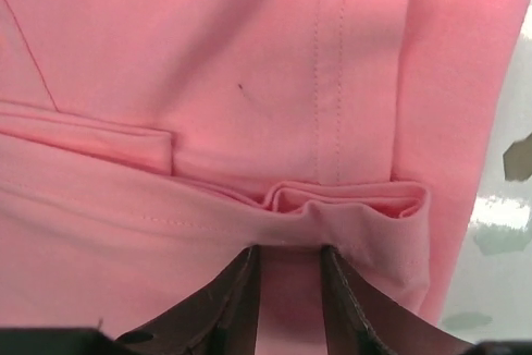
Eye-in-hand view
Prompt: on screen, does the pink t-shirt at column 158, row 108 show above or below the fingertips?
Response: Above.

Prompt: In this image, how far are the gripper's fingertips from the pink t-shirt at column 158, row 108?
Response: Approximately 6.6 cm.

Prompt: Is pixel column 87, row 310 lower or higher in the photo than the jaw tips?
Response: Lower.

